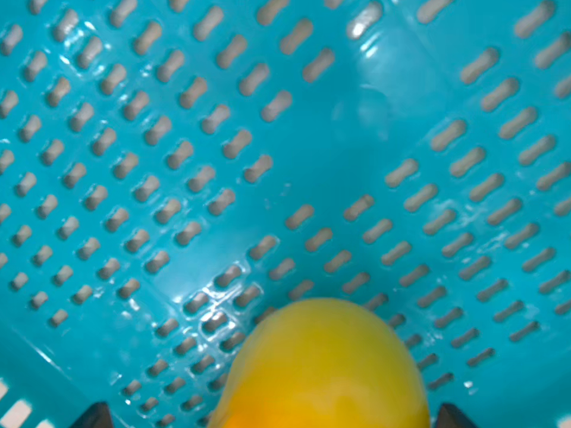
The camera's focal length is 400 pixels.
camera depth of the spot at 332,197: 0.116 m
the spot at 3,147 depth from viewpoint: 0.121 m
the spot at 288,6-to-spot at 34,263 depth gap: 0.035 m
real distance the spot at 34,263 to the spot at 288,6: 0.114 m
